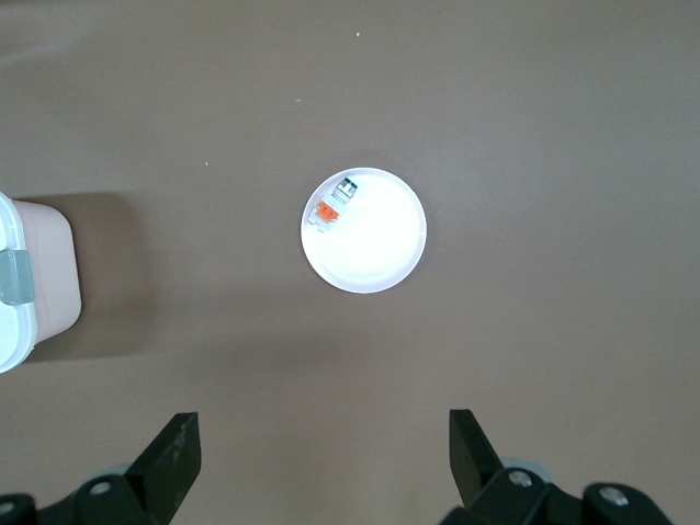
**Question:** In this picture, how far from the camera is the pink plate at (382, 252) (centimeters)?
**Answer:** I'd say 64.0 centimeters.

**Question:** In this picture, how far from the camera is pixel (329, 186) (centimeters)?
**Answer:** I'd say 62.4 centimeters.

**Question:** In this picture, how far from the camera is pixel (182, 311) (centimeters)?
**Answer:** I'd say 66.3 centimeters.

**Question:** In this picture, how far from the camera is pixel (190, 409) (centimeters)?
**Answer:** I'd say 67.5 centimeters.

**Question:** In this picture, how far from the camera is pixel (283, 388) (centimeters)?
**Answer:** I'd say 66.7 centimeters.

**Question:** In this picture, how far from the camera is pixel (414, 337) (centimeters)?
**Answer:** I'd say 65.3 centimeters.

